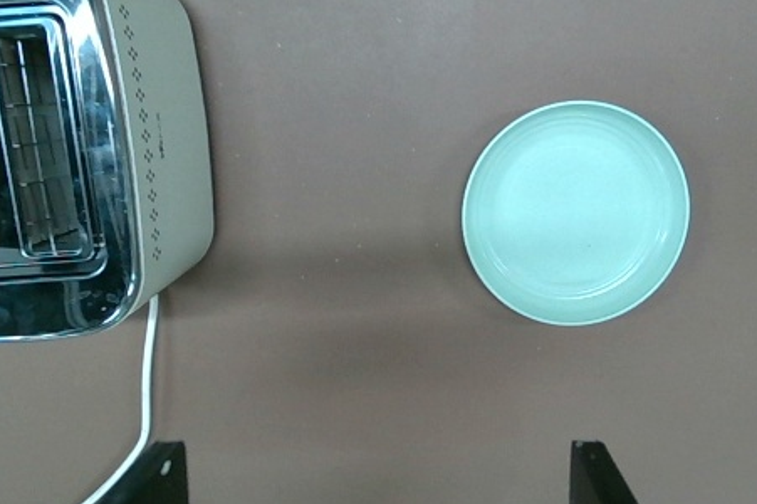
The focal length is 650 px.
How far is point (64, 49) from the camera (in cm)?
38.1
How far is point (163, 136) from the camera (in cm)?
45.5
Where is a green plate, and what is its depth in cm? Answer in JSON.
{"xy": [574, 210], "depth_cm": 58.1}
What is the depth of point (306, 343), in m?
0.603
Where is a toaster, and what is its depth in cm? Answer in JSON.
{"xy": [74, 51], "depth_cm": 38.2}
